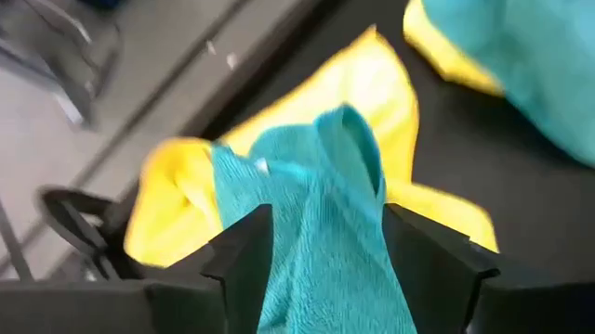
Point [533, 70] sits 0.17 meters from the camera.
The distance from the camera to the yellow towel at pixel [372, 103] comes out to 0.24 meters.
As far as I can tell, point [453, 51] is 0.23 meters from the camera.
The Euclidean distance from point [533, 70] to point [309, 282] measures 0.18 meters.
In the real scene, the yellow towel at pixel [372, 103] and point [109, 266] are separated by 0.27 meters, point to point.
